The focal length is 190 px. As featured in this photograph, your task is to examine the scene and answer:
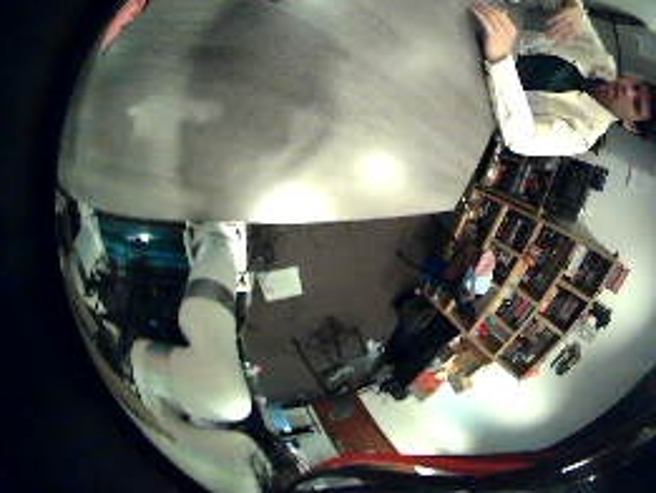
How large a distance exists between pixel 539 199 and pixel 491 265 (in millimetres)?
860

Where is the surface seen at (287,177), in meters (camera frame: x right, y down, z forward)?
(-0.066, -0.102, 0.286)

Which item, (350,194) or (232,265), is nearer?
(350,194)

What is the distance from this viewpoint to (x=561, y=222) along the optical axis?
79.8cm

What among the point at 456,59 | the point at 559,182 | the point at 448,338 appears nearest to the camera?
the point at 456,59

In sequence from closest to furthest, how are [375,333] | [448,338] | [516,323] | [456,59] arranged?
[456,59] < [516,323] < [448,338] < [375,333]

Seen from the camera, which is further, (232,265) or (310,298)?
(310,298)

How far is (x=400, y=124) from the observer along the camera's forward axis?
0.878 feet

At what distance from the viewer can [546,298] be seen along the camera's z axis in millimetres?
888

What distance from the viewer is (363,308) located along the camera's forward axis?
78.15 inches

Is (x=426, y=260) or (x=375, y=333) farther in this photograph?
(x=375, y=333)

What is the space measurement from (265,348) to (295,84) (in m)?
2.221

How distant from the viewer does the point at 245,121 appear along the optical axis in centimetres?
22.5

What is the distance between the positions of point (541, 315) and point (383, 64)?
2.066 meters

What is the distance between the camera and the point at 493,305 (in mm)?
1362

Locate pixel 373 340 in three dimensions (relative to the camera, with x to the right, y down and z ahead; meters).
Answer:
(0.538, 1.322, 2.517)

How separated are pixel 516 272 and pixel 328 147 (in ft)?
6.351

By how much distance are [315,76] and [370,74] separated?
0.088m

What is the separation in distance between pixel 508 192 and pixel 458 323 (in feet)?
5.078

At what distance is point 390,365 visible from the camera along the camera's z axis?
2430mm

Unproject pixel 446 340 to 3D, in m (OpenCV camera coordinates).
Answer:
(1.245, 1.180, 1.846)

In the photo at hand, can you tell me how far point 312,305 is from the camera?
172.9cm

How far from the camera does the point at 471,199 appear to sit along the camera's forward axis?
1513 millimetres
